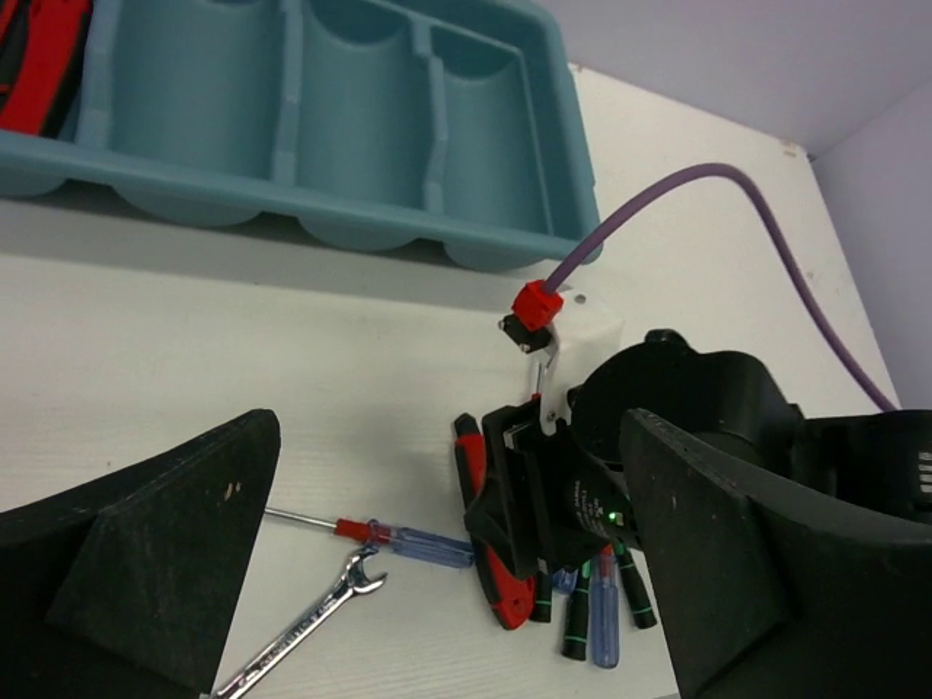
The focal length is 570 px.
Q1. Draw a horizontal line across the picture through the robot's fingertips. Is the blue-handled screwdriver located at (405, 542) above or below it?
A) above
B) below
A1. B

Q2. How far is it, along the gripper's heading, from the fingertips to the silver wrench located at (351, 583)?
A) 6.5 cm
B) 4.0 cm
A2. B

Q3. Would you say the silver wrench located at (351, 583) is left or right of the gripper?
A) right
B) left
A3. B

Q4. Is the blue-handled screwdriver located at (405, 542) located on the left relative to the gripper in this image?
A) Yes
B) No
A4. A

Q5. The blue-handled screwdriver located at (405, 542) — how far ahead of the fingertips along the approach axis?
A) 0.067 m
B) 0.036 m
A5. A

